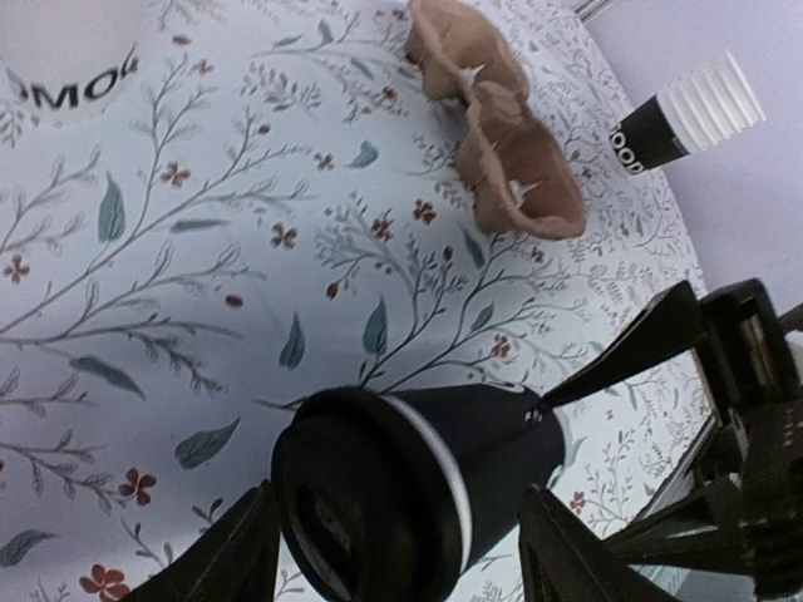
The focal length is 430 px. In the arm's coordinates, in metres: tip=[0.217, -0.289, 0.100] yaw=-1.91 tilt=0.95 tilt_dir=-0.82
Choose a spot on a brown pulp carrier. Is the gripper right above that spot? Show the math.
Brown pulp carrier: pixel (496, 126)
Going straight down, the gripper lands at: (359, 502)
Offset right in the picture ≈ 0.113 m
Offset up in the picture ≈ 0.218 m
Picture right, in the arm's axes = (cos(yaw), sin(yaw)) = (cos(-1.91), sin(-1.91)) = (-0.333, -0.943)
Picture up, in the arm's axes = (-sin(yaw), cos(yaw)) = (0.943, -0.333)
Move = offset right × picture right + offset up × picture up = 0.113 × (-0.333, -0.943) + 0.218 × (0.943, -0.333) = (0.168, -0.179) m
Target = tip + move = (0.217, -0.289) + (0.168, -0.179) = (0.385, -0.468) m
Length of the move = √(0.168² + (-0.179)²) = 0.245 m
Lined up (within 0.02 m)? 0.245 ≥ 0.02, so no
